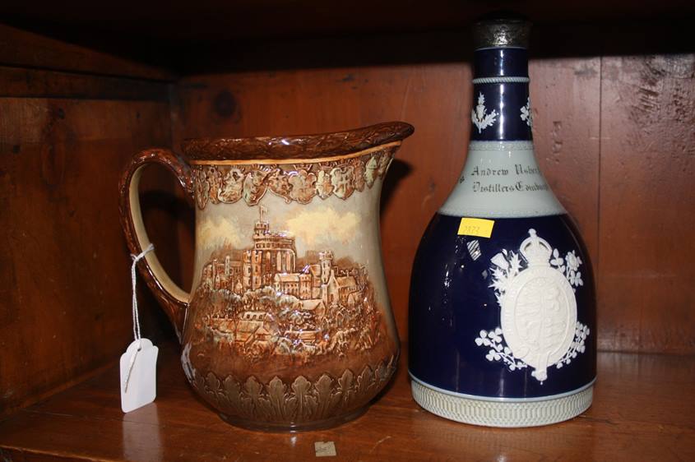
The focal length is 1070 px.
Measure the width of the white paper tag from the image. 2.4 centimeters.
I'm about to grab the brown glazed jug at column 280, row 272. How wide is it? 17.8 centimeters.
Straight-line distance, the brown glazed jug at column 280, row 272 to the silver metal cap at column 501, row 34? 20.5 centimeters.
